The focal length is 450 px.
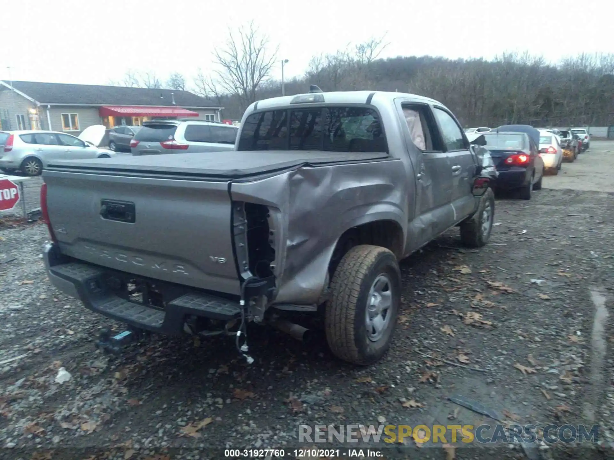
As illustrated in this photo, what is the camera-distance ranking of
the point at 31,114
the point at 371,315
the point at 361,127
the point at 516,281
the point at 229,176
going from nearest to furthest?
the point at 229,176
the point at 371,315
the point at 361,127
the point at 516,281
the point at 31,114

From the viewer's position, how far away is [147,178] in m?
2.68

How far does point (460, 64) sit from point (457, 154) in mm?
53695

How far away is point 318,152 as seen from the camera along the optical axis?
4062 millimetres

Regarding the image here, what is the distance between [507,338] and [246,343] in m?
2.30

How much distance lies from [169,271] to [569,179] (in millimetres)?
15334

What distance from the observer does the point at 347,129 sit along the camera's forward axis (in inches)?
163

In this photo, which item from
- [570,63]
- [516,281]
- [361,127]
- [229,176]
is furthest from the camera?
[570,63]

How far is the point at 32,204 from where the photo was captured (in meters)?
9.88

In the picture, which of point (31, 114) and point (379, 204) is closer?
point (379, 204)

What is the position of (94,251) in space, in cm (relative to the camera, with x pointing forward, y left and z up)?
(313, 146, -15)

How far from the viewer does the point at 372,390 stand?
306cm

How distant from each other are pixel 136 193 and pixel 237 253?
31.4 inches

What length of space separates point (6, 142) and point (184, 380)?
15926 mm

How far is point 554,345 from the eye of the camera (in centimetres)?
360

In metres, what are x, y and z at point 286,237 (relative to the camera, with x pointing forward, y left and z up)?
(2.52, 0.11, -0.04)

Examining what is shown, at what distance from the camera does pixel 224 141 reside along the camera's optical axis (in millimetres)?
11914

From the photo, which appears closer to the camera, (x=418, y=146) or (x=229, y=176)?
(x=229, y=176)

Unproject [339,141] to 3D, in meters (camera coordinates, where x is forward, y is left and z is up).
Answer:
(4.18, -0.30, 0.81)

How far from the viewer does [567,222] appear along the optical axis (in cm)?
784

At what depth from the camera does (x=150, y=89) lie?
47.2 metres

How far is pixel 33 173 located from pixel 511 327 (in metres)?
16.7

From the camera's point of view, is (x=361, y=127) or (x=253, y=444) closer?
(x=253, y=444)
